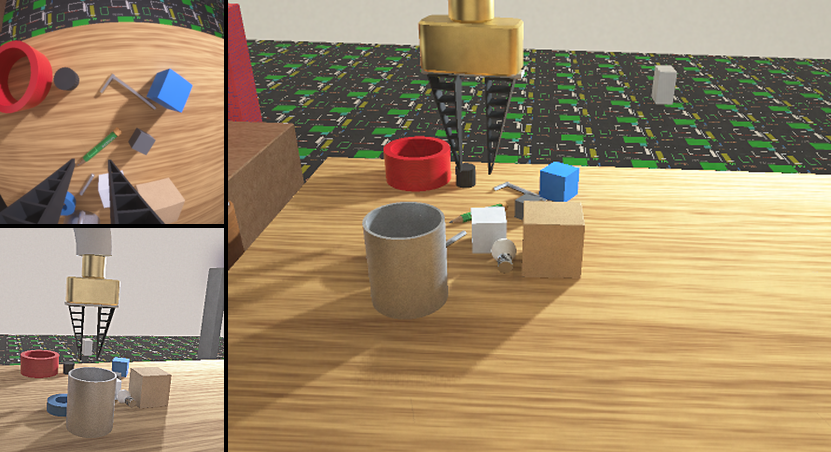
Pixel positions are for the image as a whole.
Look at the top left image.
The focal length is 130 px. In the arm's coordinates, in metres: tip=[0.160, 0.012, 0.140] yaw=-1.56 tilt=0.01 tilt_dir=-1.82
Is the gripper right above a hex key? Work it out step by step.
Hex key: at (127, 88)
Where the gripper would land: (94, 142)
Gap right in the picture: about 0.047 m
Gap up in the picture: about 0.079 m
Picture right, in the arm's axes = (cos(yaw), sin(yaw)) = (cos(-1.56), sin(-1.56)) = (0.011, -1.000)
Picture up, in the arm's axes = (-sin(yaw), cos(yaw)) = (1.000, 0.011)
Move = gap right * picture right + gap up * picture up = 0.047 * (0.011, -1.000) + 0.079 * (1.000, 0.011) = (0.080, -0.046) m
New position = tip + move = (0.160, 0.012) + (0.080, -0.046) = (0.240, -0.034) m
Distance to move = sqrt(0.080^2 + (-0.046)^2) = 0.092 m
Lined up (within 0.02 m)? 0.092 >= 0.02, so no
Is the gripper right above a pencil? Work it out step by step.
Pencil: at (100, 145)
Where the gripper would land: (94, 142)
Gap right in the picture: about 0.010 m
Gap up in the picture: about -0.001 m
Picture right, in the arm's axes = (cos(yaw), sin(yaw)) = (cos(-1.56), sin(-1.56)) = (0.011, -1.000)
Picture up, in the arm's axes = (-sin(yaw), cos(yaw)) = (1.000, 0.011)
Move = gap right * picture right + gap up * picture up = 0.010 * (0.011, -1.000) + (-0.001) * (1.000, 0.011) = (-0.001, -0.010) m
New position = tip + move = (0.160, 0.012) + (-0.001, -0.010) = (0.159, 0.002) m
Distance to move = sqrt((-0.001)^2 + (-0.010)^2) = 0.010 m
Lined up (within 0.02 m)? 0.010 < 0.02, so yes
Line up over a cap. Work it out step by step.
Cap: at (66, 79)
Where the gripper would land: (94, 142)
Gap right in the picture: about -0.033 m
Gap up in the picture: about 0.090 m
Picture right, in the arm's axes = (cos(yaw), sin(yaw)) = (cos(-1.56), sin(-1.56)) = (0.011, -1.000)
Picture up, in the arm's axes = (-sin(yaw), cos(yaw)) = (1.000, 0.011)
Move = gap right * picture right + gap up * picture up = -0.033 * (0.011, -1.000) + 0.090 * (1.000, 0.011) = (0.090, 0.034) m
New position = tip + move = (0.160, 0.012) + (0.090, 0.034) = (0.250, 0.046) m
Distance to move = sqrt(0.090^2 + 0.034^2) = 0.096 m
Lined up to begin with (within 0.02 m)? 0.096 >= 0.02, so no
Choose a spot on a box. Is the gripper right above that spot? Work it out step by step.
Box: at (163, 198)
Where the gripper would land: (94, 142)
Gap right in the picture: about 0.108 m
Gap up in the picture: about -0.078 m
Picture right, in the arm's axes = (cos(yaw), sin(yaw)) = (cos(-1.56), sin(-1.56)) = (0.011, -1.000)
Picture up, in the arm's axes = (-sin(yaw), cos(yaw)) = (1.000, 0.011)
Move = gap right * picture right + gap up * picture up = 0.108 * (0.011, -1.000) + (-0.078) * (1.000, 0.011) = (-0.077, -0.109) m
New position = tip + move = (0.160, 0.012) + (-0.077, -0.109) = (0.083, -0.097) m
Distance to move = sqrt((-0.077)^2 + (-0.109)^2) = 0.133 m
Lined up (within 0.02 m)? 0.133 >= 0.02, so no
